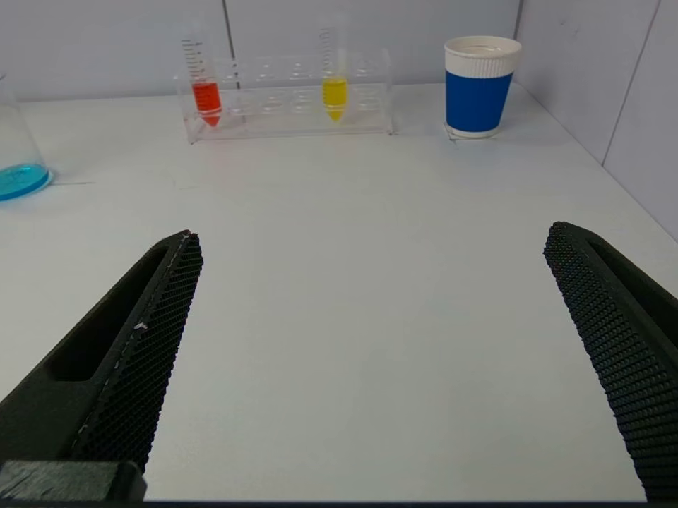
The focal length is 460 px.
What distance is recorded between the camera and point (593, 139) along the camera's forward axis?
1.525ft

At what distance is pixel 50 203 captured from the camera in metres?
0.43

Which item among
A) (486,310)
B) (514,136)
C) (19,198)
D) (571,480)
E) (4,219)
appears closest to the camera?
(571,480)

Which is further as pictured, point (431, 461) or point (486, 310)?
point (486, 310)

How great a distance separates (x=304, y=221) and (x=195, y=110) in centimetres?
25.5

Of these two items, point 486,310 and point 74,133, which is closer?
point 486,310

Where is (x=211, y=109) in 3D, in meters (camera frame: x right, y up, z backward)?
(-0.145, 0.165, -0.523)

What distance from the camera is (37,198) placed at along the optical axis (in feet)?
1.46

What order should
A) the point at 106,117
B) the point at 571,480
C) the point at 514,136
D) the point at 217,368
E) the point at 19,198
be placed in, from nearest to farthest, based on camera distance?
the point at 571,480
the point at 217,368
the point at 19,198
the point at 514,136
the point at 106,117

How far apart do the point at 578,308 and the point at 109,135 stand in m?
0.59

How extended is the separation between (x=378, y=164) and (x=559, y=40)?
0.27 metres

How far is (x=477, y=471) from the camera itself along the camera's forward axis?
215 mm

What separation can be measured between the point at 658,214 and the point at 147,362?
41.1cm

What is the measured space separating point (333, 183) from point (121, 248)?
0.20m

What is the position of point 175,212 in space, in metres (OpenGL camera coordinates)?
(-0.147, 0.038, -0.413)

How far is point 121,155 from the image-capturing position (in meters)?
0.52

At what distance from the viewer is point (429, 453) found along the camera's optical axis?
8.80 inches

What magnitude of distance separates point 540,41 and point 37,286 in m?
0.60

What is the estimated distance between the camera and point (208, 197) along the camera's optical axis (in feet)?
1.42

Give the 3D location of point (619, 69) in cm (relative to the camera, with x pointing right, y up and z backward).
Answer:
(25.5, 16.8, -41.9)

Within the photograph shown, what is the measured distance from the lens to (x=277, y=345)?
284 millimetres

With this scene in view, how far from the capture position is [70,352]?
8.2 centimetres

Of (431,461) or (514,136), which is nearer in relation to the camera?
(431,461)
